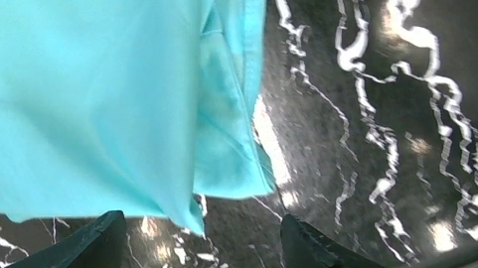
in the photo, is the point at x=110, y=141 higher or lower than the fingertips Higher
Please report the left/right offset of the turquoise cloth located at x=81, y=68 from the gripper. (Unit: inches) 2.8in to the left
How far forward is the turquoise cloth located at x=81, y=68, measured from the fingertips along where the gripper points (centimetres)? About 11.0cm
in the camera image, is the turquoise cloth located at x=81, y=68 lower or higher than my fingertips Higher
